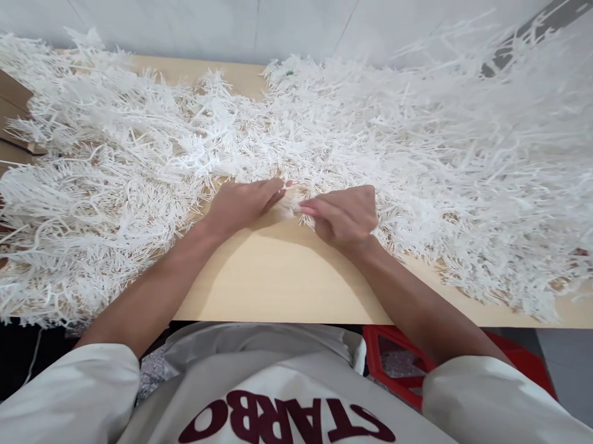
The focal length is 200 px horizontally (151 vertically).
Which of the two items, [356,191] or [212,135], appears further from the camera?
[212,135]

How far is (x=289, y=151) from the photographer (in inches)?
12.88

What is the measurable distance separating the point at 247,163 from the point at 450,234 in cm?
34.8

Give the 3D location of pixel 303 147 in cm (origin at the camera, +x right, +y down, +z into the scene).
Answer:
(0.9, -15.9, 32.6)

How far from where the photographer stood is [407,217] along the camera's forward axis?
1.138 feet

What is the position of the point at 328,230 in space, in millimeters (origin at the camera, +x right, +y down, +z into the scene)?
(34, 13, 237)

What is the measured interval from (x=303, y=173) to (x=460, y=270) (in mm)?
314

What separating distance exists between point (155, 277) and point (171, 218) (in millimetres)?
111

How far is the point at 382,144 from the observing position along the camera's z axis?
1.148 ft

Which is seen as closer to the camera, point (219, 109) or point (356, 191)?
point (356, 191)

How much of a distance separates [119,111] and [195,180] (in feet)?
0.452

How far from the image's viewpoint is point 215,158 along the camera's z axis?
257 mm

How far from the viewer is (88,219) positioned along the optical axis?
18.6cm

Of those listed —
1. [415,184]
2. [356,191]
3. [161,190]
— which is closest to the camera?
[356,191]

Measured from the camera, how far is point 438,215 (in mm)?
365

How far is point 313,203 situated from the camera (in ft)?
0.688

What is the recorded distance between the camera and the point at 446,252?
0.367 meters

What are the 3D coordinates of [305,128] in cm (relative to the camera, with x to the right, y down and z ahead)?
(1.2, -20.3, 33.1)

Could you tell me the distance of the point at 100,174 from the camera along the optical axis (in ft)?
0.715

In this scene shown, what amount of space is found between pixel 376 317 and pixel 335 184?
0.887 feet

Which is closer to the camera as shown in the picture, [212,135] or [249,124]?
[212,135]

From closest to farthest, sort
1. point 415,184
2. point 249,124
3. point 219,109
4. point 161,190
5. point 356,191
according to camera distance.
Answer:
point 356,191 < point 161,190 < point 219,109 < point 249,124 < point 415,184

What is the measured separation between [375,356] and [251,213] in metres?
1.105
